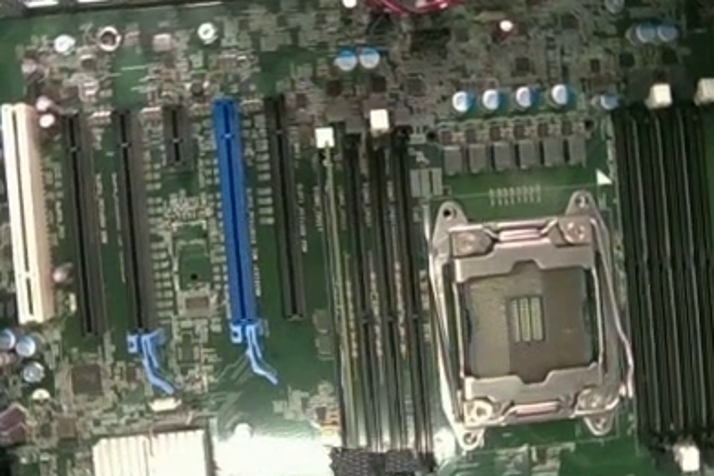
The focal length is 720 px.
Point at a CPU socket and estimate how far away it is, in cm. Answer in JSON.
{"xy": [534, 341], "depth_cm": 30.0}
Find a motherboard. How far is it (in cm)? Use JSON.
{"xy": [265, 234], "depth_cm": 29.8}
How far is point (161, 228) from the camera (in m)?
0.296
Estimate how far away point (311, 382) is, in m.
0.298
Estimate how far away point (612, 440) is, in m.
0.304
